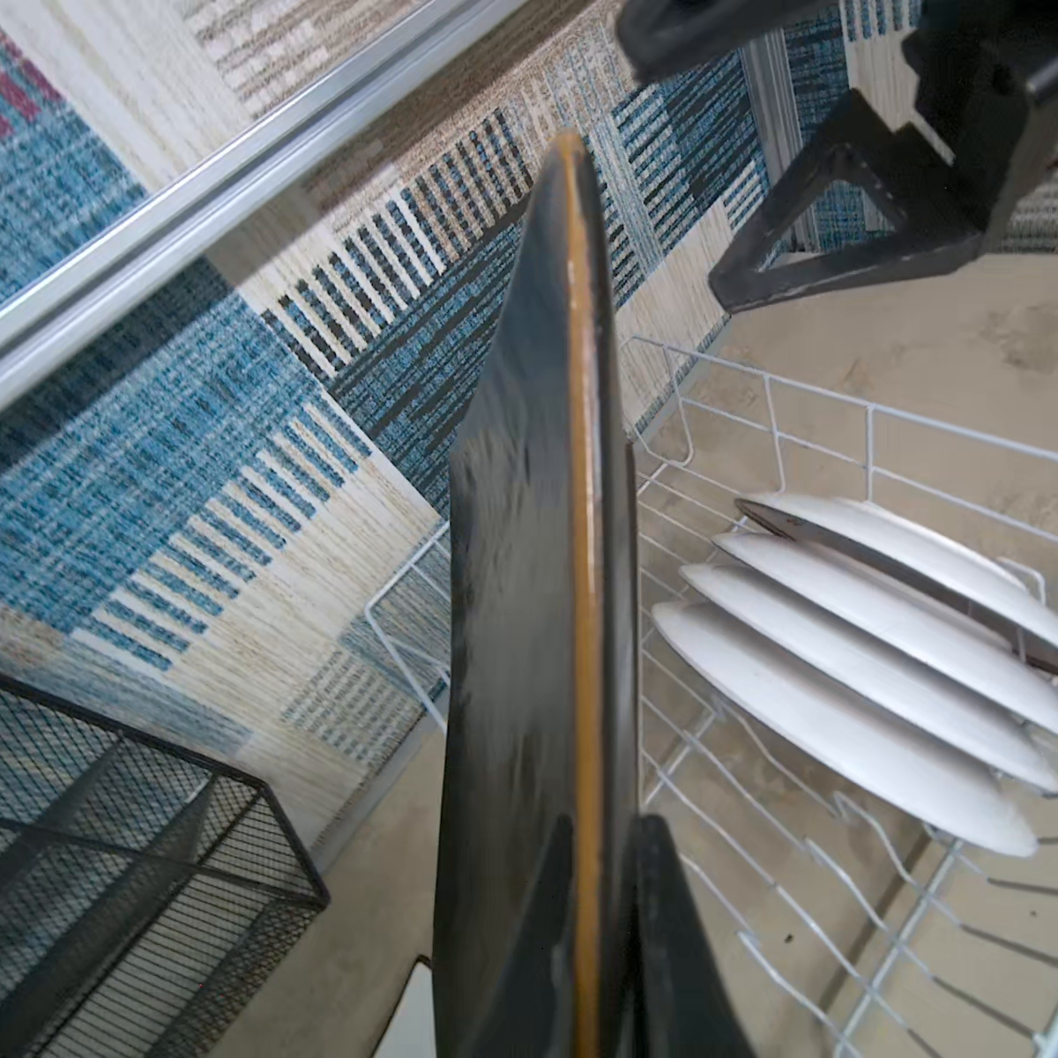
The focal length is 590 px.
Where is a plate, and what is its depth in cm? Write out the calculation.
Location: (938, 784)
Edges: (824, 762), (861, 699)
Span in the image = √((861 − 824)² + (762 − 699)²) = 73 px
Actual span ≈ 2.8 cm
Depth = focal length × actual span ÷ span in the image = 590 × 2.8 ÷ 73 = 22.6 cm
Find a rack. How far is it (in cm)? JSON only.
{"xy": [890, 942], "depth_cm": 31.3}
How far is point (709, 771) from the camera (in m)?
0.405
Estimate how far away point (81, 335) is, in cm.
29.8
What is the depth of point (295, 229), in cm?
40.0
